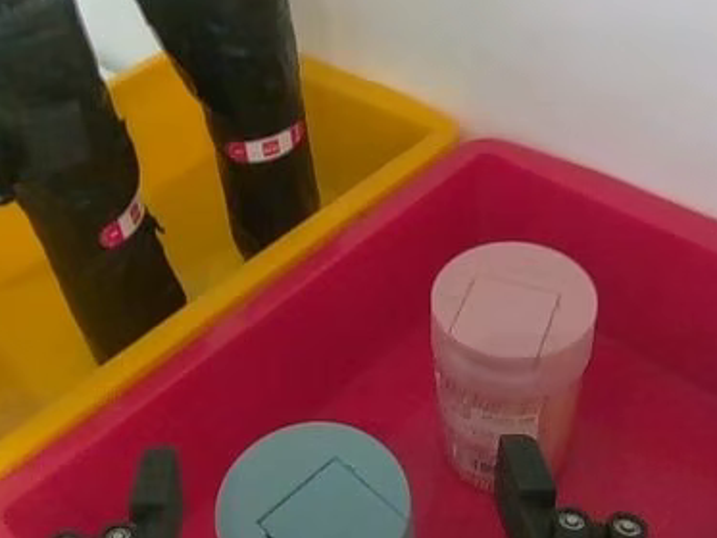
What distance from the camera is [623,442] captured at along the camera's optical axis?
10.95 inches

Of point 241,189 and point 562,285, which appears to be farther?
point 241,189

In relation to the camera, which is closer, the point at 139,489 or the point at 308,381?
the point at 139,489

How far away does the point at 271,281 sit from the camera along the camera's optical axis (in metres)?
0.265

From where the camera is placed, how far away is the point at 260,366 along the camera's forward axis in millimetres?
262

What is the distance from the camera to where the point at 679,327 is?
0.282 m

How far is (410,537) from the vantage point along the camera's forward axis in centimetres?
18.0

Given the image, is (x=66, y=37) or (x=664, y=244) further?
(x=664, y=244)

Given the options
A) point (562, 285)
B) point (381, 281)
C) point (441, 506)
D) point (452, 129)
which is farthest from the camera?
point (452, 129)

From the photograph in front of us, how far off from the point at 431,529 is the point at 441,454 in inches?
1.17

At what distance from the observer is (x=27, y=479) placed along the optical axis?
21.1 cm

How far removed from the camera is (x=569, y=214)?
291mm

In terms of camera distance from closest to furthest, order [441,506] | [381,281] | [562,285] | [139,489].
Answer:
[139,489] → [562,285] → [441,506] → [381,281]

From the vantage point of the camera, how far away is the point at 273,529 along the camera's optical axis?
17.8 centimetres

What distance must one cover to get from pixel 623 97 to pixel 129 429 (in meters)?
0.201

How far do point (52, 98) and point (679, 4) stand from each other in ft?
0.648

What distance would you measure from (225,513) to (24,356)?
202 mm

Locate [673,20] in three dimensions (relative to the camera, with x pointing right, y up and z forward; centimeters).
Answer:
(9.8, 7.8, 24.5)

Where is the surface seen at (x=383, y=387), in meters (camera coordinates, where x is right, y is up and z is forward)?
(0.010, -0.048, 0.305)

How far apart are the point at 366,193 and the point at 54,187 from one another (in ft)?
0.375

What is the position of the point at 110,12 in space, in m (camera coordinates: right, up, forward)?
(-0.165, 0.171, 0.498)

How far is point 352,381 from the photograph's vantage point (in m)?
0.308

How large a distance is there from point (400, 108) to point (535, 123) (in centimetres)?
6.2
